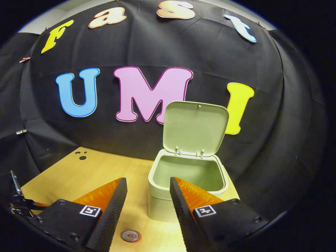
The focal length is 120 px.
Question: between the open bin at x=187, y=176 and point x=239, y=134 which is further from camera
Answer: point x=239, y=134

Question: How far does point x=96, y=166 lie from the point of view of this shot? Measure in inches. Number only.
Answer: 23.1

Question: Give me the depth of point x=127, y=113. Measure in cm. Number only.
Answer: 54.3

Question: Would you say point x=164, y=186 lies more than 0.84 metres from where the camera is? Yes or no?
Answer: no

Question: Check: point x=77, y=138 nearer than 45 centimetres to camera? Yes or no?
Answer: no

